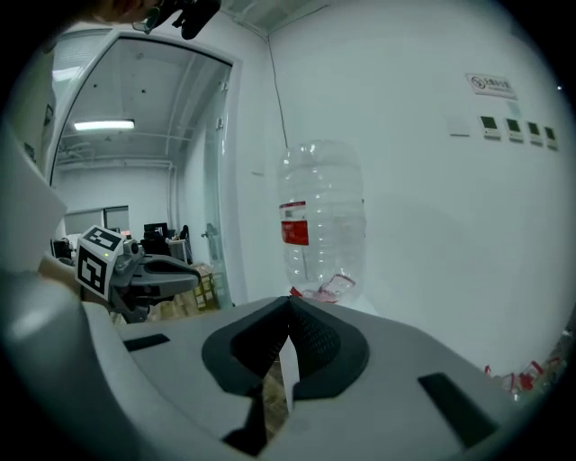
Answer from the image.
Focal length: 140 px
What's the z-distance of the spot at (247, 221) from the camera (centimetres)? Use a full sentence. The camera is separated from the spot at (247, 221) by 74.8 cm.
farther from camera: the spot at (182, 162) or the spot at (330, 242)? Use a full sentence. From the camera's viewpoint, the farther of the spot at (182, 162) and the spot at (330, 242) is the spot at (182, 162).
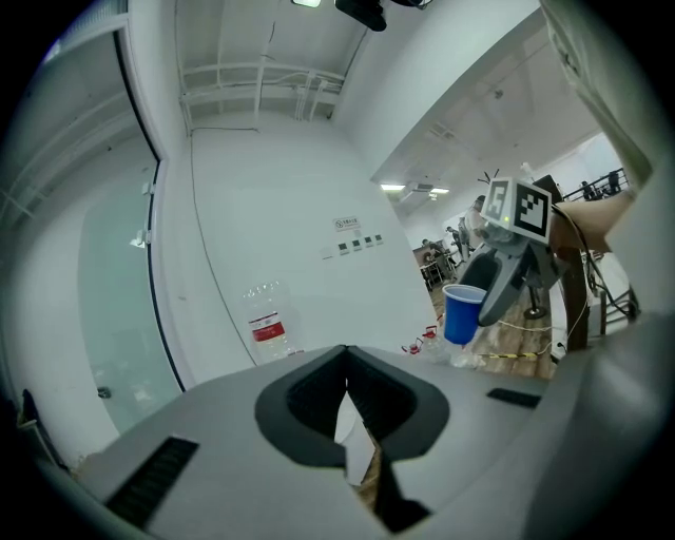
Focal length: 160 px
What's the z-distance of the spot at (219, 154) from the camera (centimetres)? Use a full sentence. The camera is separated from the spot at (219, 154) by 97.6 cm.
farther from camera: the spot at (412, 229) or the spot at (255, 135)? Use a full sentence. From the camera's viewpoint, the farther of the spot at (412, 229) and the spot at (255, 135) is the spot at (412, 229).
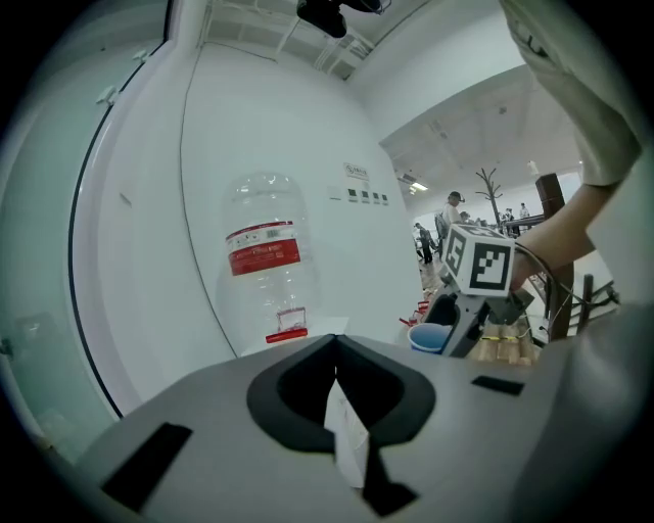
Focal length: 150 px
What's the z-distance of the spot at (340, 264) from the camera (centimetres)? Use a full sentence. The camera is separated from the spot at (340, 264) by 84.0 cm.
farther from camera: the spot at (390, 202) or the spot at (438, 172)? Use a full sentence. From the camera's viewpoint, the farther of the spot at (390, 202) and the spot at (438, 172) is the spot at (438, 172).
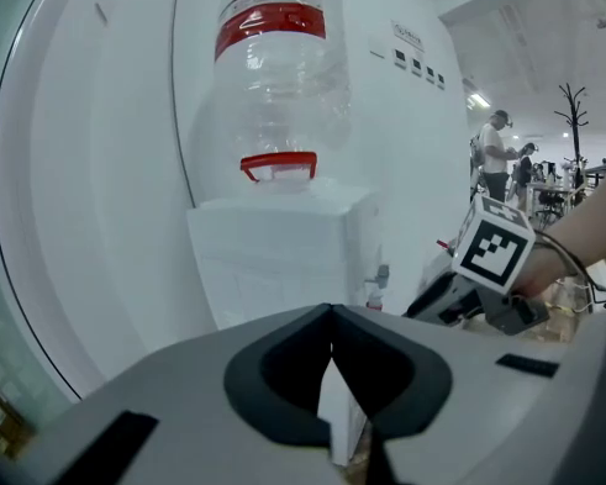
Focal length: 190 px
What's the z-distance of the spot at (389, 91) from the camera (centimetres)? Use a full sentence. The camera is separated from the spot at (389, 91) by 56.5 cm.
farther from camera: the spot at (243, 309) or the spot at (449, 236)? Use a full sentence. From the camera's viewpoint, the farther of the spot at (243, 309) and the spot at (449, 236) is the spot at (449, 236).
